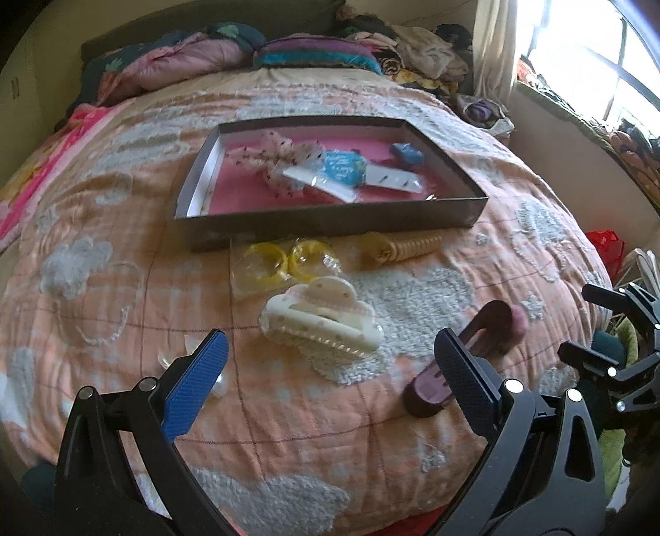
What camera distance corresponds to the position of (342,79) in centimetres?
75.9

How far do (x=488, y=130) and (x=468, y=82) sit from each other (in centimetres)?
55.0

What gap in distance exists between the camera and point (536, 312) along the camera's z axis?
0.19m

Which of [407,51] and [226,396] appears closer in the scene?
[226,396]

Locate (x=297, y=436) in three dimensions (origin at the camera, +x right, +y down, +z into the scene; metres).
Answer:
(-0.020, 0.107, 0.130)

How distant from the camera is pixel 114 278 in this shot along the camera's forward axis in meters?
0.17

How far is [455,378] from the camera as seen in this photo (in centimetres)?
8.4

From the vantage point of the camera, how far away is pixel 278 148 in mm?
262

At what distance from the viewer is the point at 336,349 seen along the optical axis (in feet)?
0.54

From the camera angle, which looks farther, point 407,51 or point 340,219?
point 407,51

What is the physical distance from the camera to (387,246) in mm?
204

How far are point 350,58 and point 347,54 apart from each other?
2.8 cm

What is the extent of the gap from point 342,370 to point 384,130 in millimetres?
366

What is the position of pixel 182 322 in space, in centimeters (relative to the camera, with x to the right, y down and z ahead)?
(-10.8, 4.4, 16.2)

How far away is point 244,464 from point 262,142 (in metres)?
0.31

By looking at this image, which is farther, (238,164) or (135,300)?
(238,164)

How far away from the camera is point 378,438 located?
0.13 meters

